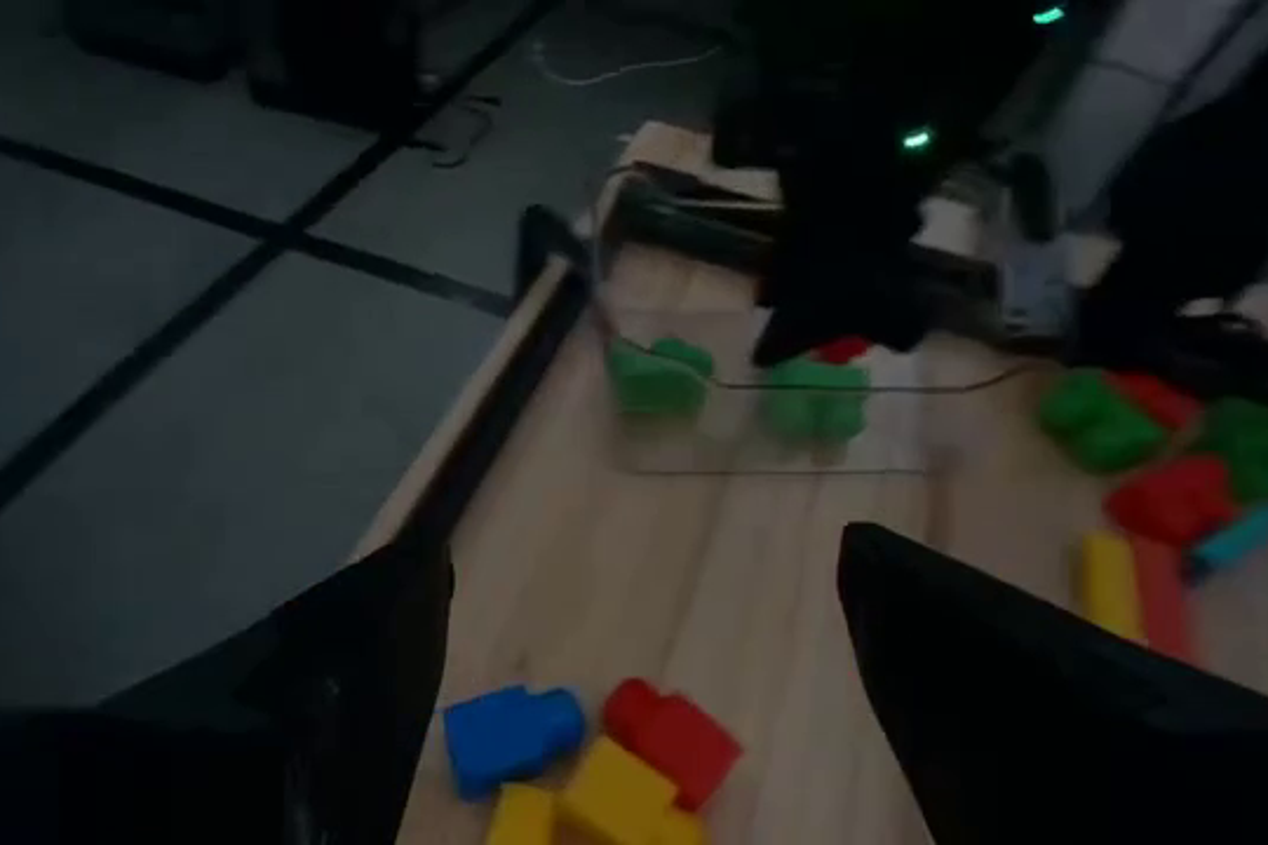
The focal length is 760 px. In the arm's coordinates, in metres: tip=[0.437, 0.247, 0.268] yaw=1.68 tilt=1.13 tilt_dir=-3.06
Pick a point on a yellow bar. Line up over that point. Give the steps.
Yellow bar: at (1109, 583)
Where the gripper would land: below the image
Offset right in the image ≈ 0.286 m
Offset up in the image ≈ 0.164 m
Image right, in the arm's axes = (cos(yaw), sin(yaw)) = (cos(1.68), sin(1.68)) = (-0.109, 0.994)
Image up, in the arm's axes = (-sin(yaw), cos(yaw)) = (-0.994, -0.109)
Move = offset right × image right + offset up × image up = 0.286 × (-0.109, 0.994) + 0.164 × (-0.994, -0.109) = (-0.194, 0.266) m
New position = tip + move = (0.437, 0.247) + (-0.194, 0.266) = (0.243, 0.513) m
Distance to move = √((-0.194)² + 0.266²) = 0.329 m
Lined up before the move (within 0.02 m)? 0.329 ≥ 0.02, so no
